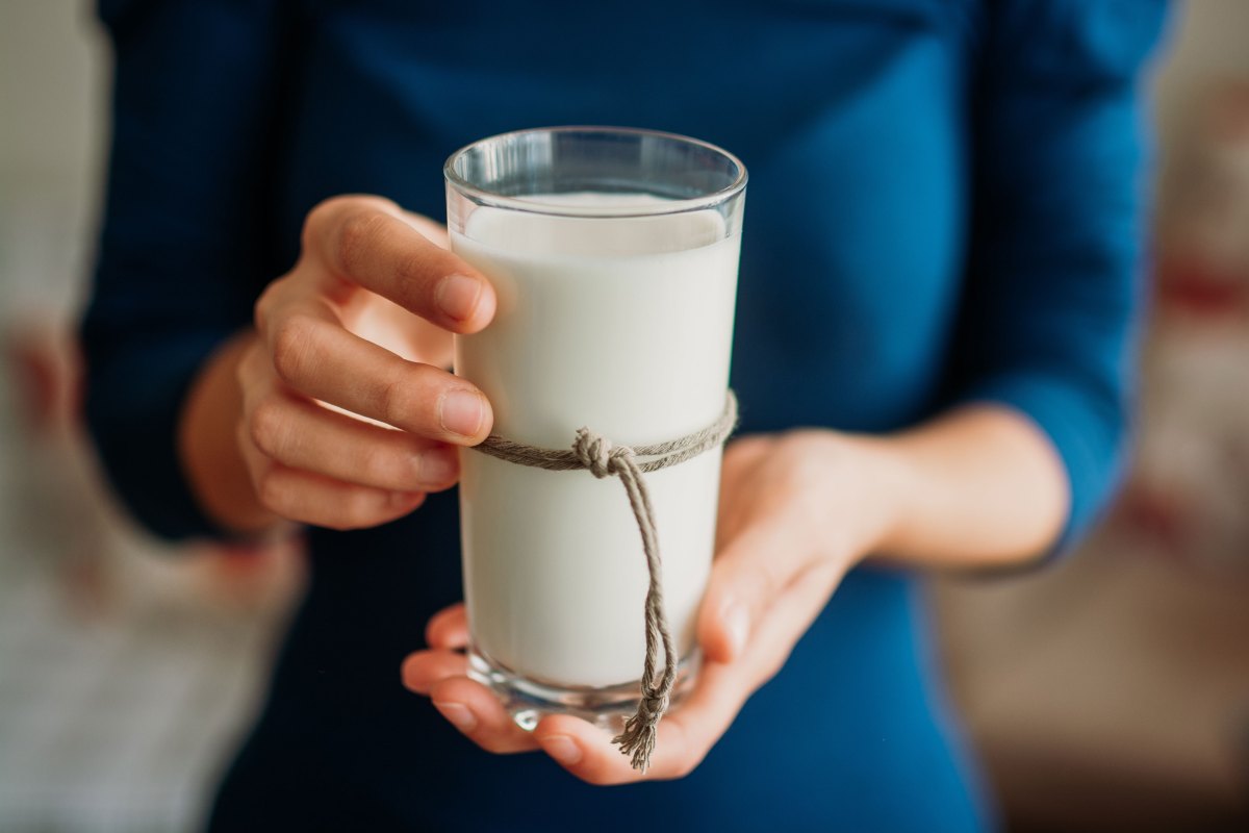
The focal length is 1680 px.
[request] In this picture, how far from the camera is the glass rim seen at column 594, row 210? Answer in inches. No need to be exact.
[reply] About 15 inches.
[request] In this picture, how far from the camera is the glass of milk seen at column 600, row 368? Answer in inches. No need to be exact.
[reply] About 15 inches.
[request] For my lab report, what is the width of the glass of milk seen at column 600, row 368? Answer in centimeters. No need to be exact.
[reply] About 6 centimeters.
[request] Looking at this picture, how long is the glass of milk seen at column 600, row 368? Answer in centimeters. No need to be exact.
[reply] About 14 centimeters.
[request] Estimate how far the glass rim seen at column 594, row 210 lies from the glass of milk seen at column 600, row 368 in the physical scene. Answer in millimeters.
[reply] About 38 millimeters.
